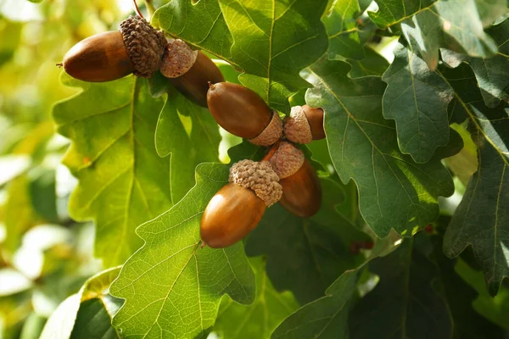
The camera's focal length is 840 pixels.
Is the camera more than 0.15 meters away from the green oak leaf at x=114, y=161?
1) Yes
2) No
1) Yes

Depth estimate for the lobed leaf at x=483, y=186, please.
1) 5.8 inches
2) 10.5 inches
2) 10.5 inches

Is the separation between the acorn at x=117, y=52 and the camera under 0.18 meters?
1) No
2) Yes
1) No

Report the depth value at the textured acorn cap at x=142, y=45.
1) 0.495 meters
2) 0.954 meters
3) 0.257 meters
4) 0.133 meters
3) 0.257 meters

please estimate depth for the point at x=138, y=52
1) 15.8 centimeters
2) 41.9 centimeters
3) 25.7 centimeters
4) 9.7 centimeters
3) 25.7 centimeters

